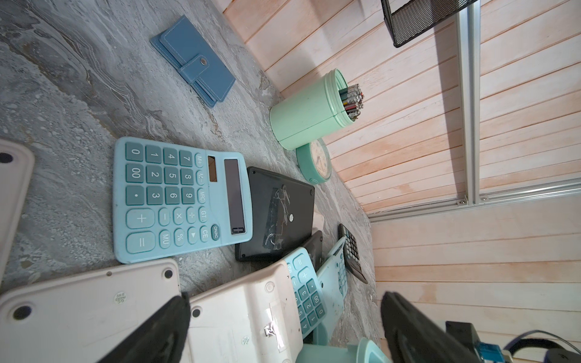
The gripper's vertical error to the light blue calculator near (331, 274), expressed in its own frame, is 23 cm down.
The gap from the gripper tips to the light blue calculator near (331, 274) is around 32 cm.
